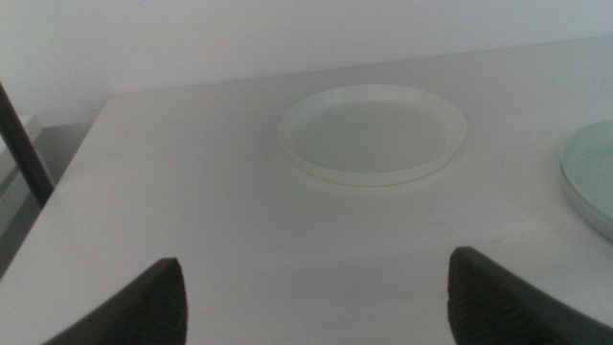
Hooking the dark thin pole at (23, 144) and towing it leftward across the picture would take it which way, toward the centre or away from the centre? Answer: Away from the centre.
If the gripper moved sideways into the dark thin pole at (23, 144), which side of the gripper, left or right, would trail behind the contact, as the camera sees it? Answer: Right.
